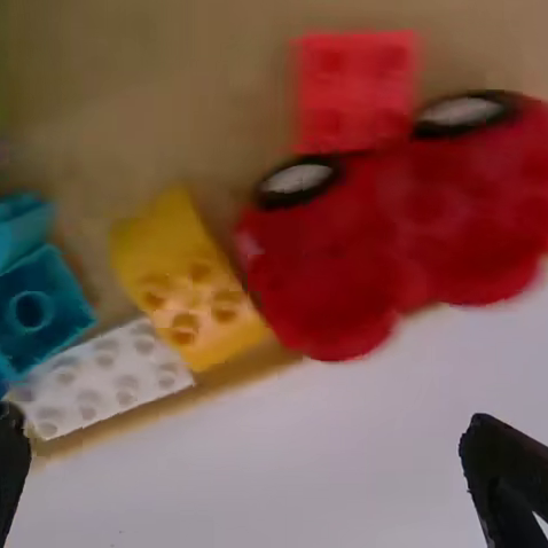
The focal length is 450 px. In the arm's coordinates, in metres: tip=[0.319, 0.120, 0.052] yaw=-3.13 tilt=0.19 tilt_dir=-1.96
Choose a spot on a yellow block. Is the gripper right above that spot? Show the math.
Yellow block: pixel (187, 279)
Spot straight below the gripper: (227, 328)
Gap right in the image ~ -0.013 m
Gap up in the image ~ 0.018 m
Image right, in the arm's axes = (cos(yaw), sin(yaw)) = (cos(-3.13), sin(-3.13)) = (-1.000, -0.012)
Image up, in the arm's axes = (-sin(yaw), cos(yaw)) = (0.012, -1.000)
Move = gap right * image right + gap up * image up = -0.013 * (-1.000, -0.012) + 0.018 * (0.012, -1.000) = (0.013, -0.018) m
Goal = tip + move = (0.319, 0.120) + (0.013, -0.018) = (0.332, 0.102) m
Length of the move = sqrt(0.013**2 + (-0.018)**2) = 0.022 m
Lined up (within 0.02 m)? 0.022 >= 0.02, so no
